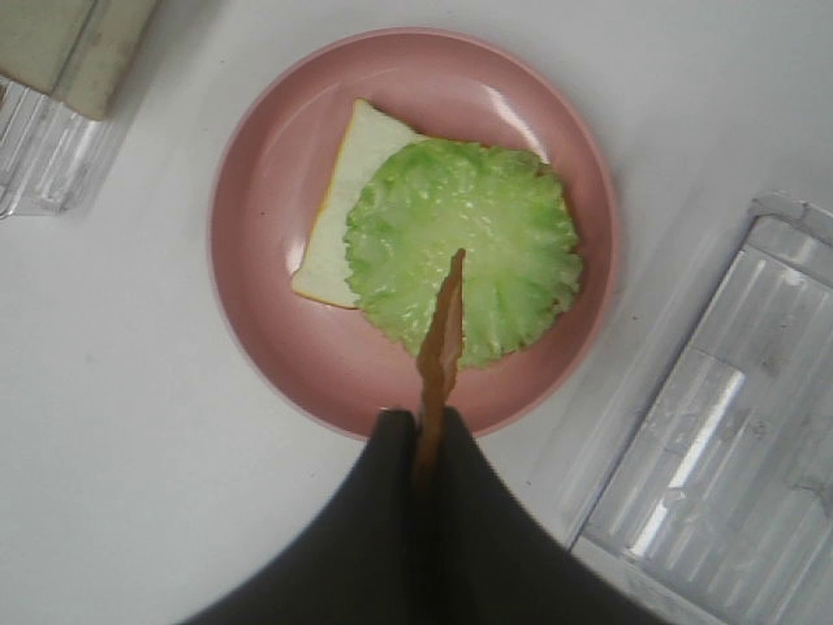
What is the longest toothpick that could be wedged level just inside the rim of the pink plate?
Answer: 196 millimetres.
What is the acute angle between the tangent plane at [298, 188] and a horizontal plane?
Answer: 6 degrees.
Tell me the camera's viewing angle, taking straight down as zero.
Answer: 8 degrees.
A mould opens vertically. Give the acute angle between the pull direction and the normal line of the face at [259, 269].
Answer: 25 degrees.
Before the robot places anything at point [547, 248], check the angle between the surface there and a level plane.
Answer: 5 degrees.
